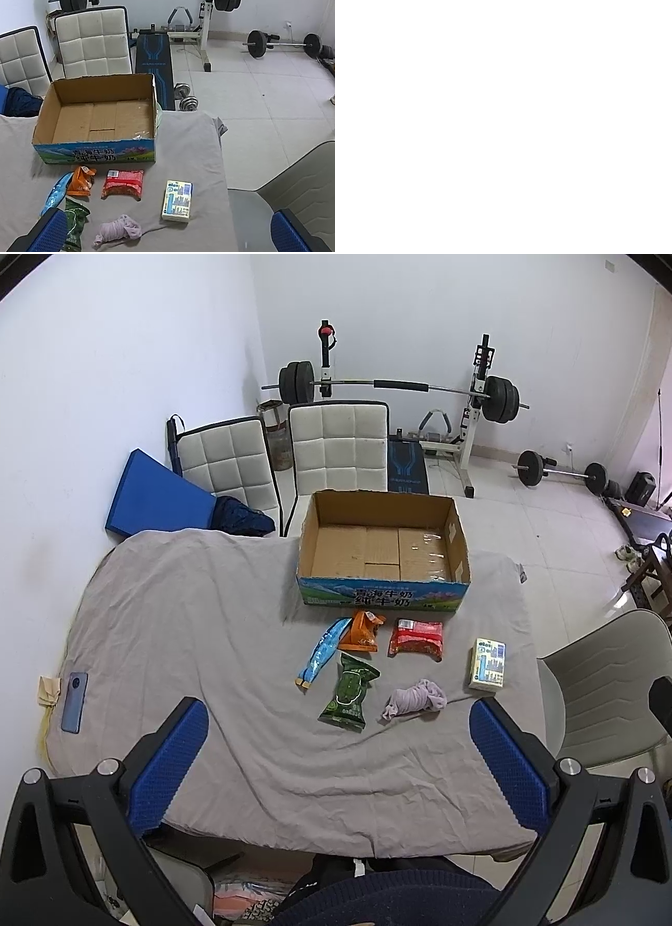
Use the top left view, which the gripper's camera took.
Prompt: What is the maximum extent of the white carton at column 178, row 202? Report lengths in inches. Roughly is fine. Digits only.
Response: 4

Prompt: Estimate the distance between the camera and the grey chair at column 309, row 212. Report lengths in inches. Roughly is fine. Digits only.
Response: 27

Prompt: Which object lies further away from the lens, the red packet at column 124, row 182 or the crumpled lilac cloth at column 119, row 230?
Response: red packet

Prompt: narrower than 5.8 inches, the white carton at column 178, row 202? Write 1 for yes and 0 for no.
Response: 1

